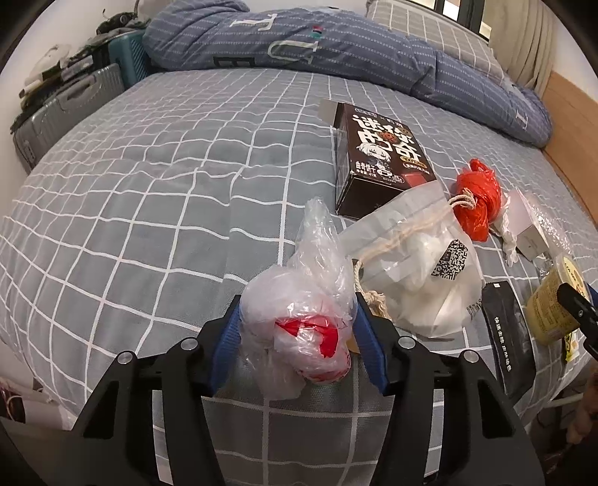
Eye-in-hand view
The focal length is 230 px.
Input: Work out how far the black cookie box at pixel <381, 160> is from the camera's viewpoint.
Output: 17.1 cm
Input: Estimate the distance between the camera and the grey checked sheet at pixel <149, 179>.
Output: 20.0 cm
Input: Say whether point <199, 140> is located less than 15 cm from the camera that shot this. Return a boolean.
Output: false
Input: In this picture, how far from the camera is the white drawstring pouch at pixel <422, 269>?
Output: 12.6 cm
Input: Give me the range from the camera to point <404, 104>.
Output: 48.9 cm
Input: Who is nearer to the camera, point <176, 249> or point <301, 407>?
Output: point <301, 407>
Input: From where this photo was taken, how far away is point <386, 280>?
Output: 13.7 cm
